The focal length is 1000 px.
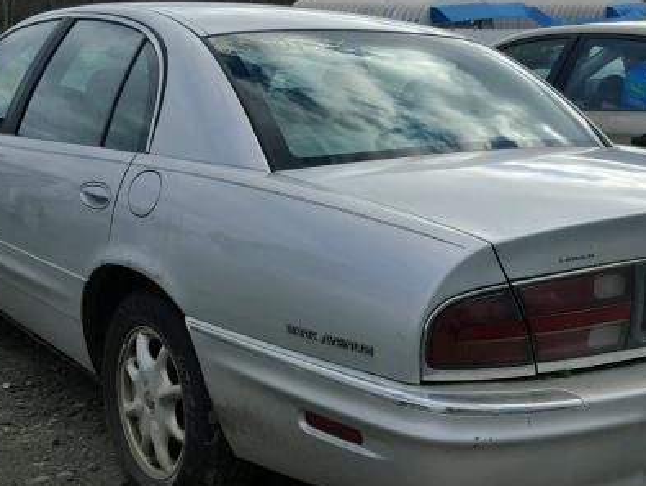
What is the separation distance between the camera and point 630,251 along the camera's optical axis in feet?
7.38

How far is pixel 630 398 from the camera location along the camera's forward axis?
7.12ft

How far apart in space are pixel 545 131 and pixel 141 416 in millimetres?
1558

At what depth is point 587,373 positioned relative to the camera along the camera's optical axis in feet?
7.32

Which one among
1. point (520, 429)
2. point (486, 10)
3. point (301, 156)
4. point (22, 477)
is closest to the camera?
point (520, 429)

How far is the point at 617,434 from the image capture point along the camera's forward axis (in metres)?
2.16

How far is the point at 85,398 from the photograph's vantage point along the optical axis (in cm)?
399

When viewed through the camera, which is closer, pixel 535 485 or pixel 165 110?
pixel 535 485

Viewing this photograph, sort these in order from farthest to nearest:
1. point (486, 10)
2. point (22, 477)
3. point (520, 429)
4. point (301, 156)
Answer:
point (486, 10), point (22, 477), point (301, 156), point (520, 429)

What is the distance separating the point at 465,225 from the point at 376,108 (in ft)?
2.83

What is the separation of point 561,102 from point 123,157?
154cm

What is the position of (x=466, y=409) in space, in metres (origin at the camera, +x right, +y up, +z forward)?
(0.30, -0.35, 2.07)

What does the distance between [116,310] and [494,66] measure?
1.57 meters

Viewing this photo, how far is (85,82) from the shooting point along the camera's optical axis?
3562 millimetres

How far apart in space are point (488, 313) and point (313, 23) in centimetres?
162

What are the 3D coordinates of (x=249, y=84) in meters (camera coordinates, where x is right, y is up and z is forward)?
(-0.21, 0.46, 2.88)

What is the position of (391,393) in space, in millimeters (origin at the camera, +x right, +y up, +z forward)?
(146, -320, 2114)

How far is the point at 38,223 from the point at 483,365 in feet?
6.12

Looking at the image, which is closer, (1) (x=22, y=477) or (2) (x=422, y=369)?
(2) (x=422, y=369)

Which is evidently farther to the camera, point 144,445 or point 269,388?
point 144,445

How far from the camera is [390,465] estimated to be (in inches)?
84.8

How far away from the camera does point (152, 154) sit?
2978mm

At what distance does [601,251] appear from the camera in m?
2.21
